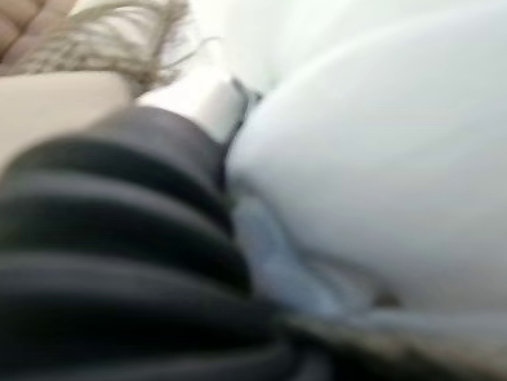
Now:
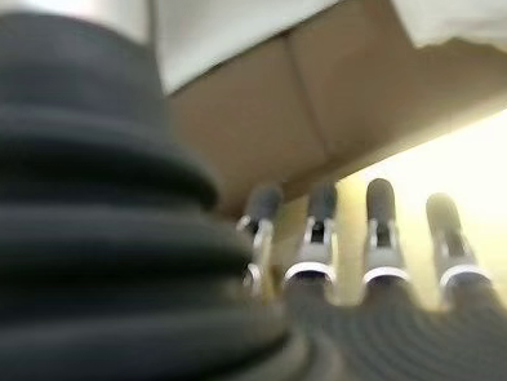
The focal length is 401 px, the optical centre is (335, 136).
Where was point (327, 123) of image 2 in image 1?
out of view
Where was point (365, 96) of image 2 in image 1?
out of view
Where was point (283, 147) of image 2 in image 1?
out of view
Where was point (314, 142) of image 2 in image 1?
out of view
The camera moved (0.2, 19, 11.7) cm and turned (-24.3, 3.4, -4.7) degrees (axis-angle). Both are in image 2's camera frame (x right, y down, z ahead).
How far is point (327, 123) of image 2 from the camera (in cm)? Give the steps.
Match in image 1: out of view, so can't triangulate
Depth by eye ≈ 42.4 cm
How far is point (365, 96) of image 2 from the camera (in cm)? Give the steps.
Match in image 1: out of view, so can't triangulate
Depth by eye ≈ 41.0 cm
